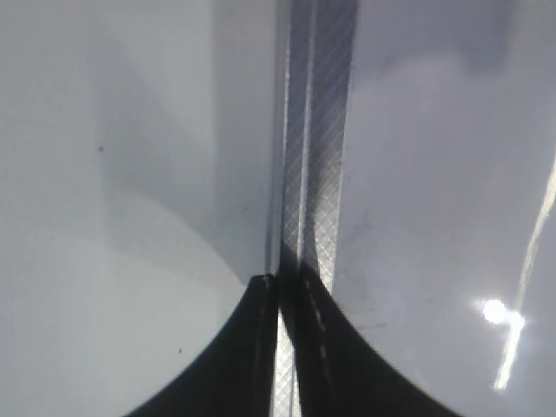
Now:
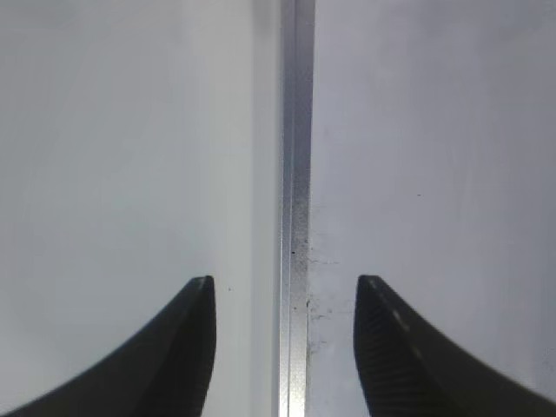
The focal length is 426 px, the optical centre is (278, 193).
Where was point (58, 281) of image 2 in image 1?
out of view
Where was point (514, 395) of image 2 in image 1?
on the gripper
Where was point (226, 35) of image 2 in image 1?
out of view
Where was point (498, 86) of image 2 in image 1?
out of view
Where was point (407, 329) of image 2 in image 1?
on the gripper
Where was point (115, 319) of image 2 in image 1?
out of view
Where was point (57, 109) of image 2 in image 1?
out of view
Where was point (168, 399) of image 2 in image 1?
on the gripper
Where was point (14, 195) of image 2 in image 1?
out of view
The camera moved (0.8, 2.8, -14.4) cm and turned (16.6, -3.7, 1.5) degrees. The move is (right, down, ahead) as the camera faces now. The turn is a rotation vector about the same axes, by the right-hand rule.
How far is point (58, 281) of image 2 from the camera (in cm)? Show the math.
Match in image 1: out of view, so can't triangulate
Estimated depth ≈ 24.9 cm
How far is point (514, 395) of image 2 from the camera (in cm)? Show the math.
Match in image 1: it moves with the camera, so can't triangulate
Estimated depth ≈ 6.6 cm
